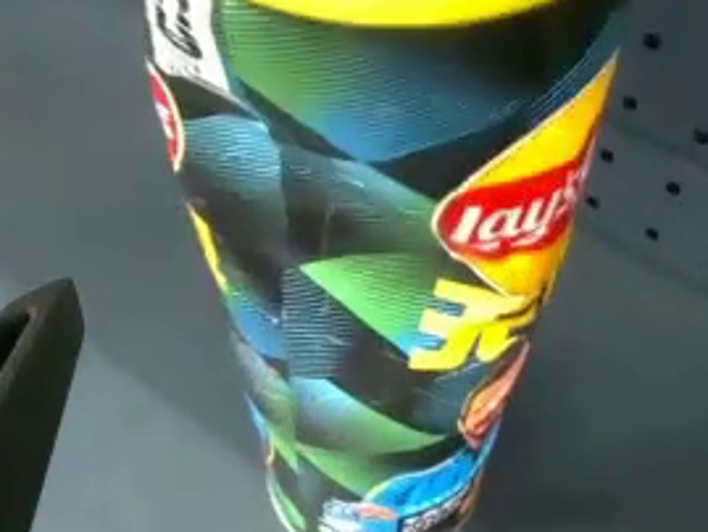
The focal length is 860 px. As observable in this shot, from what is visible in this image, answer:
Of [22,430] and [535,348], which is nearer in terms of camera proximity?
[22,430]

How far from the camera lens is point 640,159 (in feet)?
0.968

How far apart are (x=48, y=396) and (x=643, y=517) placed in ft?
0.682

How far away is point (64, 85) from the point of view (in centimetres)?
37.6

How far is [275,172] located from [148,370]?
0.625ft

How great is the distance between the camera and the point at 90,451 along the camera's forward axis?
0.882 ft

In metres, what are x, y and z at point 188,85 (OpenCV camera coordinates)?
(-0.020, -0.022, 0.109)

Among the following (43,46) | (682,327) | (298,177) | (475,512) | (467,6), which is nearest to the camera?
(467,6)

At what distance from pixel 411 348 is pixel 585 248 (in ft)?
0.643

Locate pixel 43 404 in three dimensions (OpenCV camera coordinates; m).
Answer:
(-0.039, 0.018, 0.108)

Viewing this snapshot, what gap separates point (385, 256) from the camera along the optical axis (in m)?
0.124

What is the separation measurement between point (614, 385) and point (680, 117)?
0.089 m

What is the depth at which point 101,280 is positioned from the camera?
312 mm

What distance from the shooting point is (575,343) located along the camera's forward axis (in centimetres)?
29.9

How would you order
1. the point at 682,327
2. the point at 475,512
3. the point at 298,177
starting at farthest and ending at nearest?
the point at 682,327, the point at 475,512, the point at 298,177

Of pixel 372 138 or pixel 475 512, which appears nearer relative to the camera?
pixel 372 138

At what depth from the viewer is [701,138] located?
0.279 metres

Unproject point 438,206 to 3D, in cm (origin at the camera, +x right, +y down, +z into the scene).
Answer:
(1.1, -0.8, 11.5)

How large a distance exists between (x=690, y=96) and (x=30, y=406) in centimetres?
22.9

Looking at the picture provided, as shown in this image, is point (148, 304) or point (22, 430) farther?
point (148, 304)

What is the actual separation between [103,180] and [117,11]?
107mm

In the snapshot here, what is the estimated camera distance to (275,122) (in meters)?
0.106

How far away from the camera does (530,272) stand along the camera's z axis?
5.48 inches
